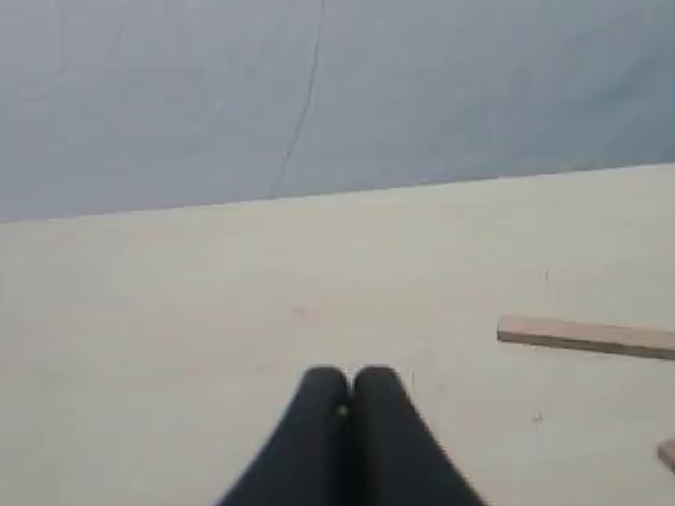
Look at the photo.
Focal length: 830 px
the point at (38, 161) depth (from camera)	31.0 inches
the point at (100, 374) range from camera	19.8 inches
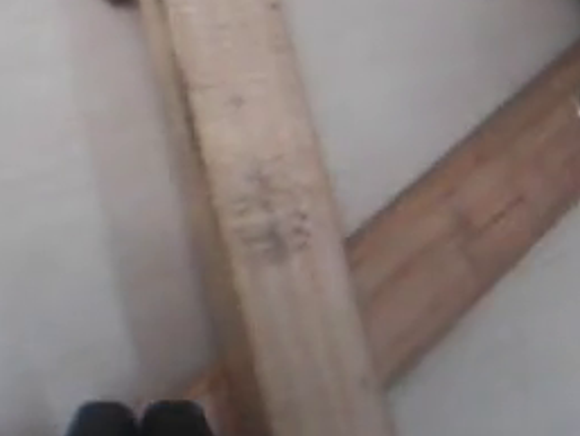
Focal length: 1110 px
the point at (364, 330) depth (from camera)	5.6 inches
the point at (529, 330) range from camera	7.0 inches
